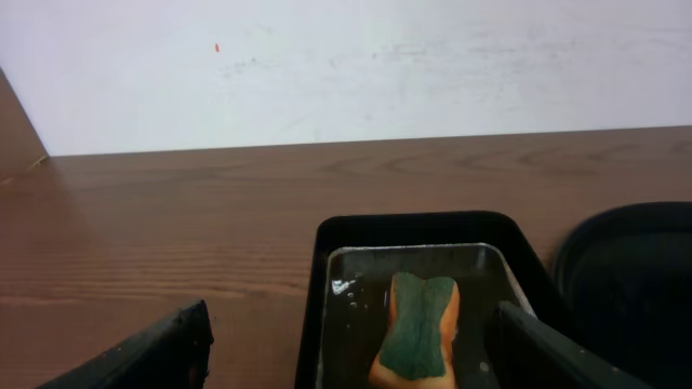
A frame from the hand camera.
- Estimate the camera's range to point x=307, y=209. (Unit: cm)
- Its depth is about 43.5 centimeters.
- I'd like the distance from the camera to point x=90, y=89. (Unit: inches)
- Looks like 21.9 inches.
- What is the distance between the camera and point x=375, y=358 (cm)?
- It's about 25.6 centimeters away.
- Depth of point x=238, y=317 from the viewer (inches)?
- About 11.8 inches.
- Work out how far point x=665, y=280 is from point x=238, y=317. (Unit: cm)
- My estimate is 37.1 centimeters.
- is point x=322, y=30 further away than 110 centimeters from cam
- no
